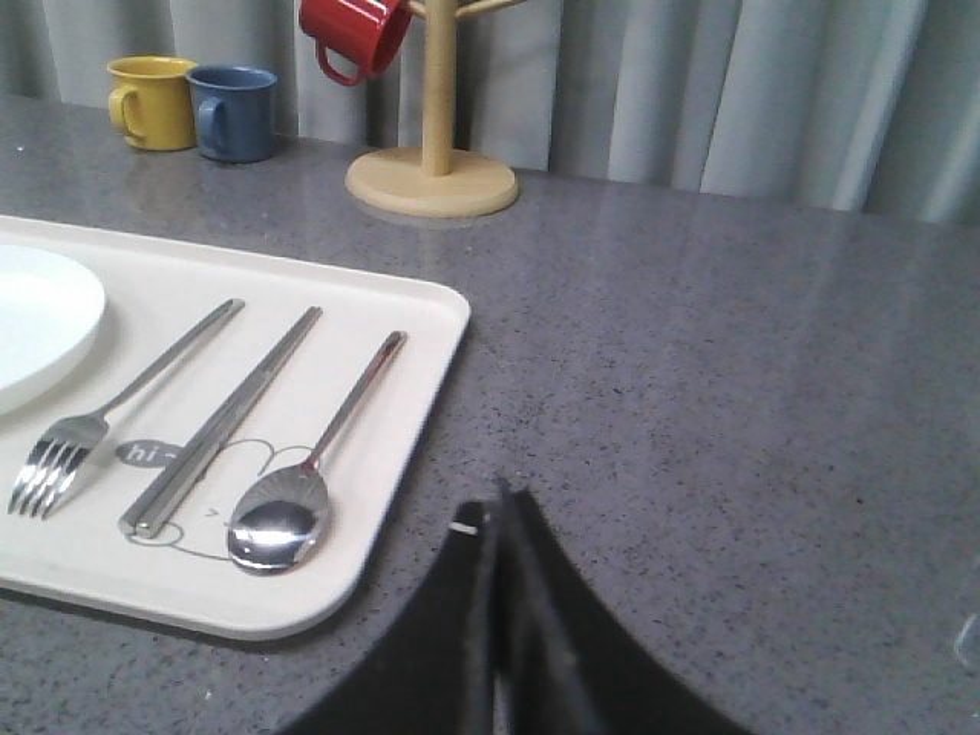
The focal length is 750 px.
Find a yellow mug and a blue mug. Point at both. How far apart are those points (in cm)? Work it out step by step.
Yellow mug: at (150, 111), depth: about 65.4 cm
Blue mug: at (233, 95), depth: about 63.1 cm
Offset across the image: about 7.9 cm
Depth offset = 65.4 - 63.1 = 2.3 cm
Distance = sqrt(offset across the image^2 + depth offset^2) = sqrt(7.9^2 + 2.3^2) = 8.2 cm
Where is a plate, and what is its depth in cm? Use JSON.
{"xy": [52, 299], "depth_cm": 42.1}
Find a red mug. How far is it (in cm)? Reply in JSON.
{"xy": [362, 29], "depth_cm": 56.8}
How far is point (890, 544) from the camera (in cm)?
32.7
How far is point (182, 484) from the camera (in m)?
0.321
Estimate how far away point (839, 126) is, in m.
0.663
